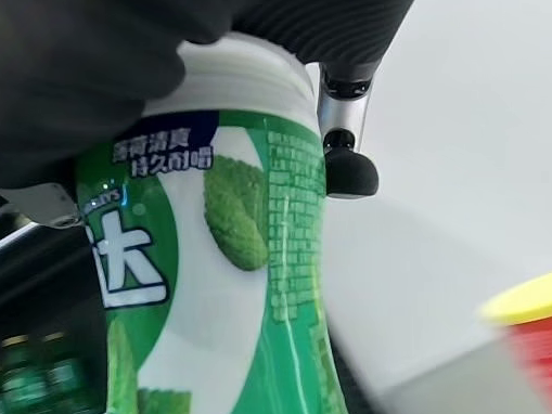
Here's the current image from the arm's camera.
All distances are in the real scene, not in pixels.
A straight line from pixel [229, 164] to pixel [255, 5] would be 3.0 centimetres long.
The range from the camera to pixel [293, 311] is 7.3 centimetres.
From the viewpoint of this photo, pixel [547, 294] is 21.1 centimetres away.
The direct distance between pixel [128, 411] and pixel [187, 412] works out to 1.3 centimetres.
